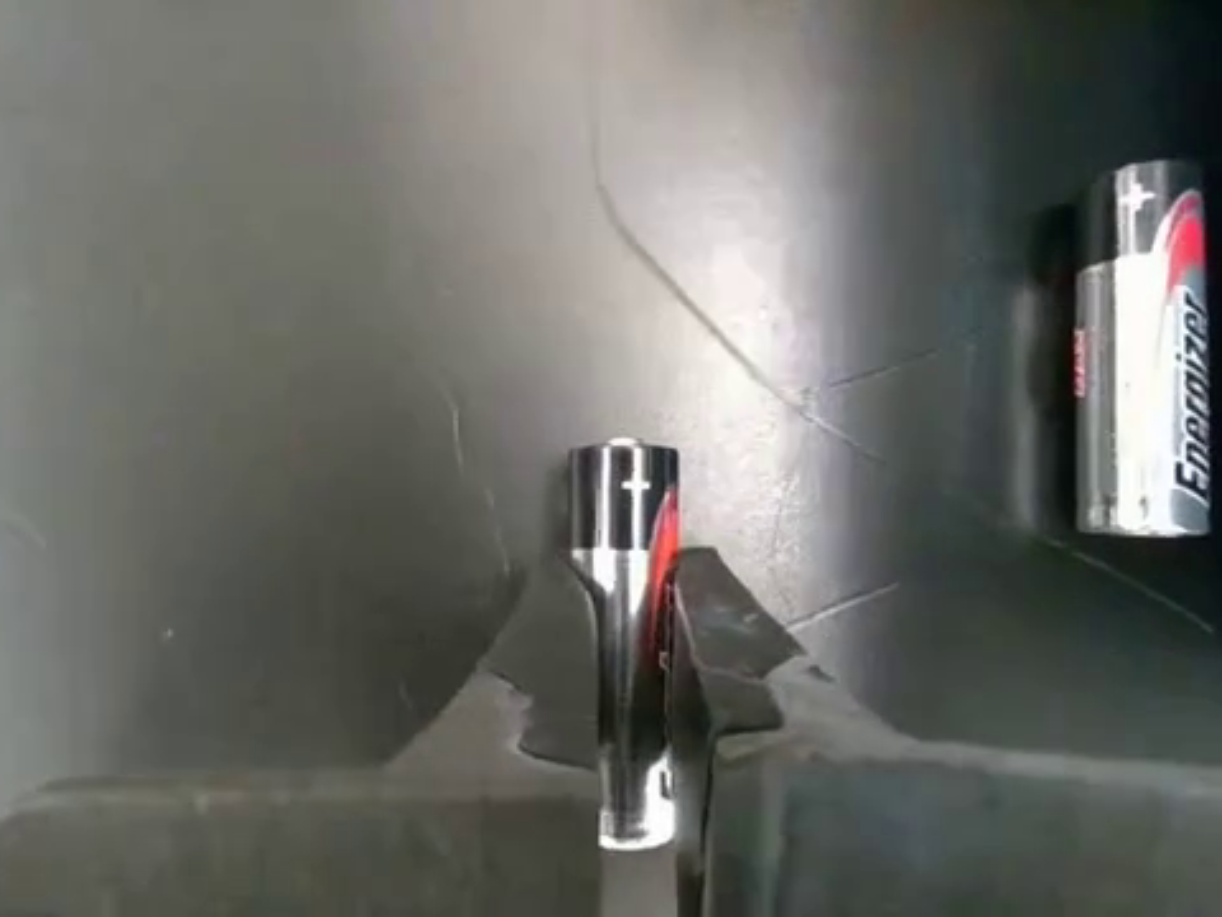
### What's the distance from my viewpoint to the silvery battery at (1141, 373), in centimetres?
10.6 centimetres

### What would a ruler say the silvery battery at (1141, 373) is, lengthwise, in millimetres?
48 millimetres

